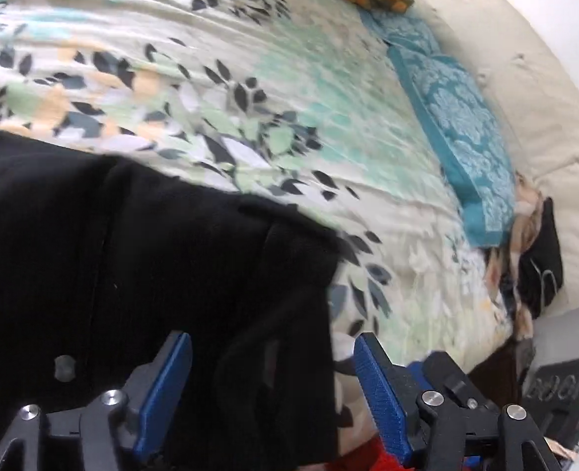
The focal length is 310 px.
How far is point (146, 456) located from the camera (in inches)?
2.15

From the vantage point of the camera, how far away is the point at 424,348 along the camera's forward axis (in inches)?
13.76

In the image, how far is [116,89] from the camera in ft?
0.715

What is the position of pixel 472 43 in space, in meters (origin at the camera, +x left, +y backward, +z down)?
(-0.719, -0.857, -0.756)

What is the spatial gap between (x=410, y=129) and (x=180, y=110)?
53.7 centimetres

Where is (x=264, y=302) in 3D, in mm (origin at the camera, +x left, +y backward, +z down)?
(15, -181, 40)

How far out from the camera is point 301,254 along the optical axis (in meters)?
0.192

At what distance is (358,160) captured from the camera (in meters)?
0.415

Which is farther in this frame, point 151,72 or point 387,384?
point 151,72

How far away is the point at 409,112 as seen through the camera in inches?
26.96

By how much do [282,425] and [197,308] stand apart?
9.4 centimetres

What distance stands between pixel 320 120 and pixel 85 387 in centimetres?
39.4

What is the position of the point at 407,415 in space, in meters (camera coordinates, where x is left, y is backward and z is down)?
(-0.032, -0.067, 0.047)

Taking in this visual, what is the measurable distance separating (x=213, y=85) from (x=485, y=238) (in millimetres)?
622

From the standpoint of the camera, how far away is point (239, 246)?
0.172 metres

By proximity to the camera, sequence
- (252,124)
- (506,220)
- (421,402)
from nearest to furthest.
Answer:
1. (421,402)
2. (252,124)
3. (506,220)

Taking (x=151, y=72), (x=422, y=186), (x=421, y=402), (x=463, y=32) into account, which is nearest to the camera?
(x=421, y=402)

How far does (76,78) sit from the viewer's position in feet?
0.634

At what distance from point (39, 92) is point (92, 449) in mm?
262

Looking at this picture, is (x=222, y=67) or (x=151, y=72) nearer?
(x=151, y=72)

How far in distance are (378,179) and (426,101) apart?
1.637ft

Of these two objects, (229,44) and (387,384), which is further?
(229,44)

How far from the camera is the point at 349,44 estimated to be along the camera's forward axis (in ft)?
2.046
